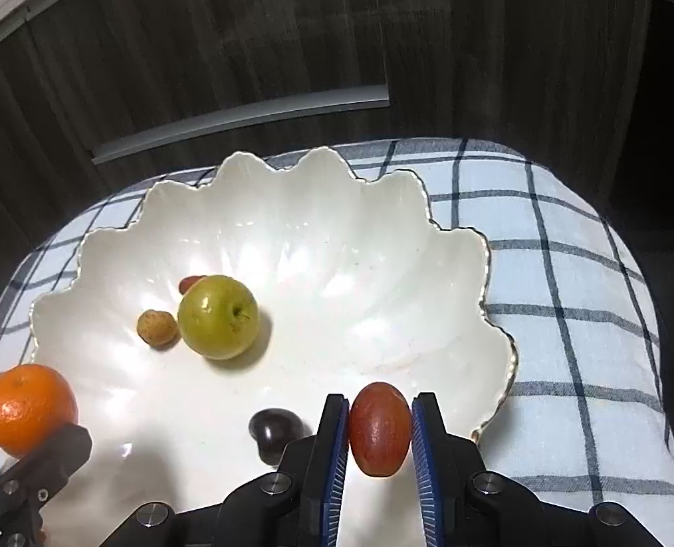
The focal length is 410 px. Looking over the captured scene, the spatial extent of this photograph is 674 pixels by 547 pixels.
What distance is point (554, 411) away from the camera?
18.0 centimetres

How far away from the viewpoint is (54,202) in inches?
31.06

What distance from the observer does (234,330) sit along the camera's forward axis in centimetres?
21.6

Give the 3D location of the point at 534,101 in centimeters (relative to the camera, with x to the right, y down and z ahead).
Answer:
(30.9, -28.3, 56.4)

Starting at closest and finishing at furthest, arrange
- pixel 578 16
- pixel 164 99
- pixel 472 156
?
pixel 472 156 → pixel 578 16 → pixel 164 99

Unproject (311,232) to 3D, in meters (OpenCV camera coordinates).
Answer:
(-0.017, -0.027, 0.267)

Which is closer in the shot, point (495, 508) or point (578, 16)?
point (495, 508)

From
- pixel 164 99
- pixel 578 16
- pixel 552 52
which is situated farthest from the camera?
pixel 164 99

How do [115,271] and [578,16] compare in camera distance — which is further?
[578,16]

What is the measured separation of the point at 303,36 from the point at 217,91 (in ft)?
0.55

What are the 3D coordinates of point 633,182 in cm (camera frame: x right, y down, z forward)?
(48.8, -16.1, 54.1)

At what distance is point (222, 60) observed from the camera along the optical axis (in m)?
0.56

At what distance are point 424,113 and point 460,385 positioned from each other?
549 millimetres

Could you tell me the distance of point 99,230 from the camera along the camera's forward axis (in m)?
0.26

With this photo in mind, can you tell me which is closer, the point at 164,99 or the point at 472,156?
the point at 472,156

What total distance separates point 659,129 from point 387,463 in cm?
61.7

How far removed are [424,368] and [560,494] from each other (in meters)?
0.09

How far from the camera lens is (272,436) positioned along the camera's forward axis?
0.18 meters

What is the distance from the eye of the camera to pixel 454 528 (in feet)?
0.20

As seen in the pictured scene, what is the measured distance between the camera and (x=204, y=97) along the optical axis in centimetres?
61.3

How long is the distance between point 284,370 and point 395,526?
0.373ft

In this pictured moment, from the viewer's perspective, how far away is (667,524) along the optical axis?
12.0 centimetres

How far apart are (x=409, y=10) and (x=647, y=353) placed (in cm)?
51.9
